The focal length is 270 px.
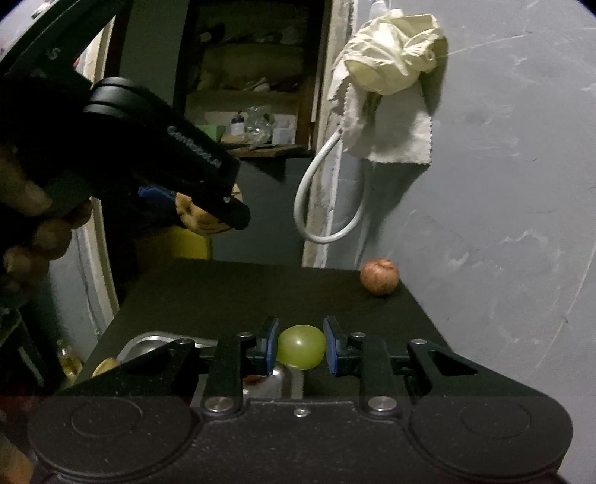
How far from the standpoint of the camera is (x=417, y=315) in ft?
1.391

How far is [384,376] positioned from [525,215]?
289mm

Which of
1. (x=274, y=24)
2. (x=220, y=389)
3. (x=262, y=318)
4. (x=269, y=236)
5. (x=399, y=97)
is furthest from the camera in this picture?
(x=274, y=24)

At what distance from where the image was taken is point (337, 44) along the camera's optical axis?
0.591 meters

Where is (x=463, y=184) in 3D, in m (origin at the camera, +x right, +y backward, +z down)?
(0.236, -0.350, -0.104)

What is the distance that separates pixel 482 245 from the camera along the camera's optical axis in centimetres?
30.9

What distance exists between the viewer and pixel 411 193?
50.6 centimetres

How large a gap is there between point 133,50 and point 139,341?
2062 millimetres

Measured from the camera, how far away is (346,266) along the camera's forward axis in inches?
32.78

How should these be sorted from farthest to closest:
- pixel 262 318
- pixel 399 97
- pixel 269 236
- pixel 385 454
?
pixel 269 236 → pixel 399 97 → pixel 262 318 → pixel 385 454

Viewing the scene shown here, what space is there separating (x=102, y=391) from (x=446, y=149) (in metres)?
0.486

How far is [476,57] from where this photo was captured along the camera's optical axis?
0.270m

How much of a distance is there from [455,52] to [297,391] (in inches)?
21.22

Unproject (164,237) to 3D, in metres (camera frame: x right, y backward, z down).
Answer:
(-0.860, -1.596, -0.114)

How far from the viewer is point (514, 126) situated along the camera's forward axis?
0.234 m

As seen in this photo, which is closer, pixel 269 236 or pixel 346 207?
pixel 346 207

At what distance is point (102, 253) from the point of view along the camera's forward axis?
77.2 centimetres

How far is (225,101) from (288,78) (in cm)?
47.6

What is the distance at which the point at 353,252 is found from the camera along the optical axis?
0.814 m

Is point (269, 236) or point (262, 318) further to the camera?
point (269, 236)

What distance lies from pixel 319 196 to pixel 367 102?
1.069 ft

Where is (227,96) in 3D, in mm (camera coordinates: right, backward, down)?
(-531, -1706, -1132)

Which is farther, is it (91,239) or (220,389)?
(91,239)
